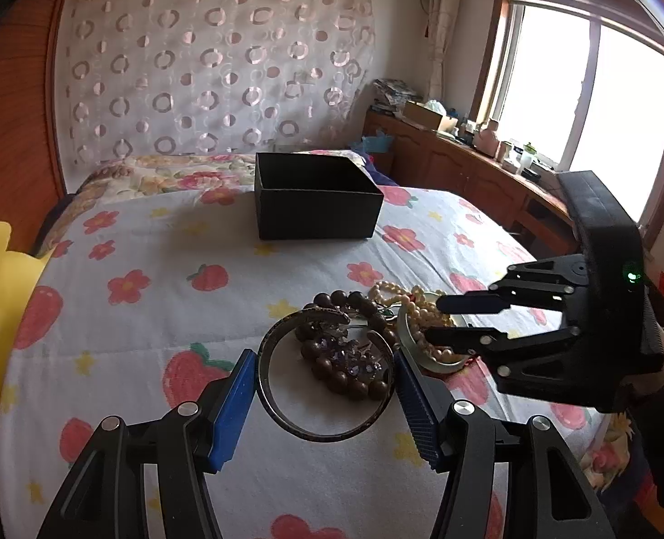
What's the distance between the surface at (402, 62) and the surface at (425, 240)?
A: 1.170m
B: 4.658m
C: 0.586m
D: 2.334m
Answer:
D
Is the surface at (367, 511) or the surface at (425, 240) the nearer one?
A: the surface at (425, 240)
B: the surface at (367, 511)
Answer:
B
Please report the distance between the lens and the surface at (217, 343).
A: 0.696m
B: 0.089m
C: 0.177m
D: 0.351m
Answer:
C
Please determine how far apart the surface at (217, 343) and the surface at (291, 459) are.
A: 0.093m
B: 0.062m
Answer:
A
